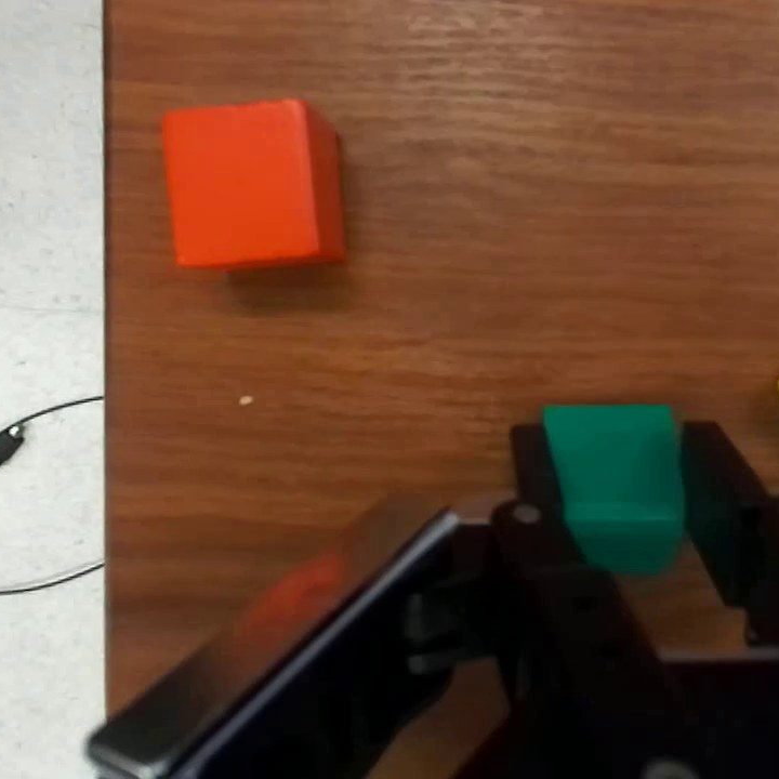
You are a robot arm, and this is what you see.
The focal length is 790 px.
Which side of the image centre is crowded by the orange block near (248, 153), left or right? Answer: left
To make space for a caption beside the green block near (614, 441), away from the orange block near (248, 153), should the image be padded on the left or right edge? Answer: right
